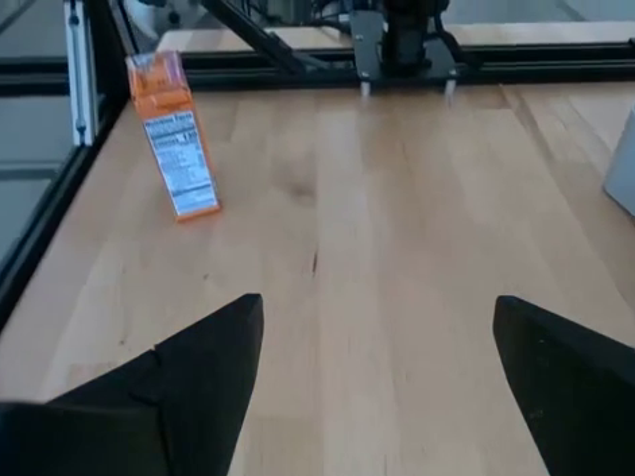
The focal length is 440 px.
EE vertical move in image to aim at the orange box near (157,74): up
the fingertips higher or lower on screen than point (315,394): higher
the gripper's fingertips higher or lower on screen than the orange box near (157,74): lower
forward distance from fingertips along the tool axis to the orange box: 25 cm
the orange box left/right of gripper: left
